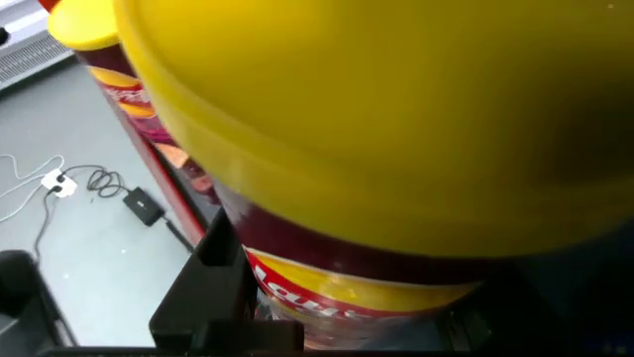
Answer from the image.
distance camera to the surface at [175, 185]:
39 cm
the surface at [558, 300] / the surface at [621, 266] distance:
7 cm
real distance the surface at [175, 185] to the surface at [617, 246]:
46 cm
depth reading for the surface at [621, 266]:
29 cm
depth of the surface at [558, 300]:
28 cm
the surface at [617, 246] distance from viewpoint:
30 cm
